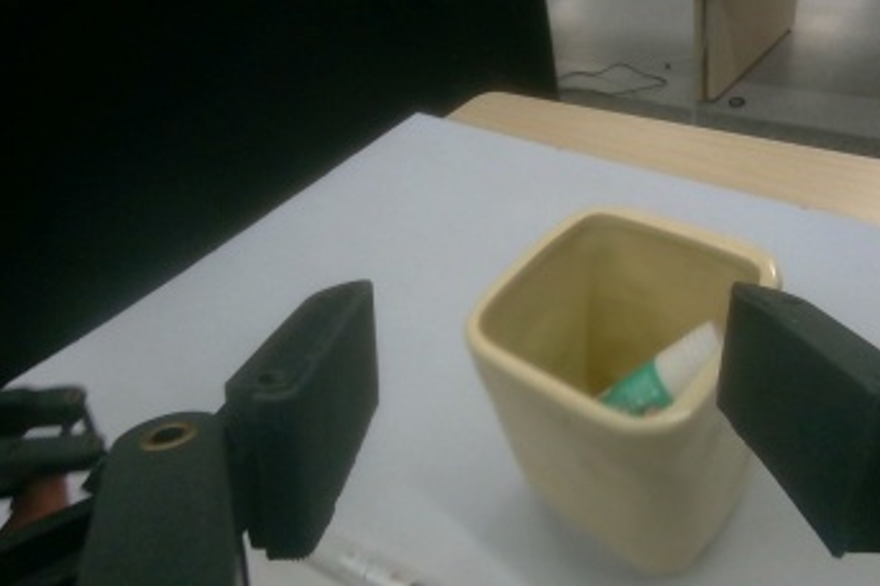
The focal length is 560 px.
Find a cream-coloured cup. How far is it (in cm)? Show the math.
Pixel: (628, 275)
Opposite edges: (585, 527), (639, 212)
Size in pixels = √((639 − 585)² + (527 − 212)²) = 320 px
Physical size ≈ 12.5 cm
Depth = focal length × physical size / size in pixels = 560 × 12.5 / 320 = 21.9 cm
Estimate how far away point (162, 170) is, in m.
0.99
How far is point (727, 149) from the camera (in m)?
0.45
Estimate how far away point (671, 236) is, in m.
0.20
